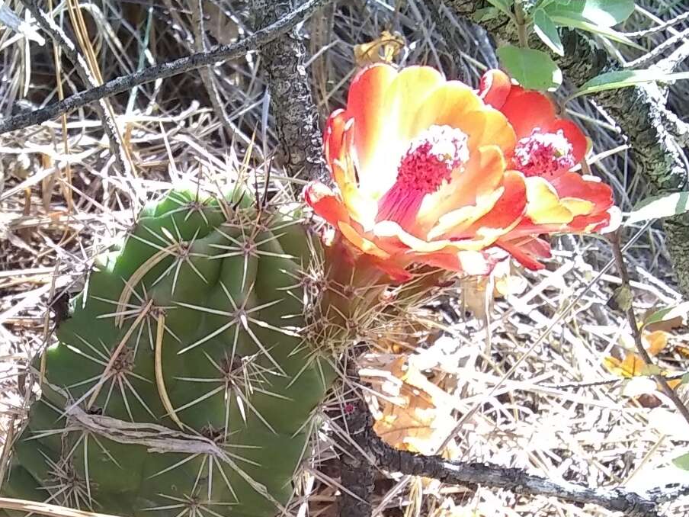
**Question:** How long is the pink flower center @ [423, 172] physically?
**Answer:** 1.1 in

**Question:** How far apart are the cactus @ [162, 442] and the pink flower center @ [423, 172] in real space, point to point?
**Answer:** 3.9 in

**Question:** Give the depth of the pink flower center @ [423, 172] relative to the camera.
**Answer:** 15.9 in

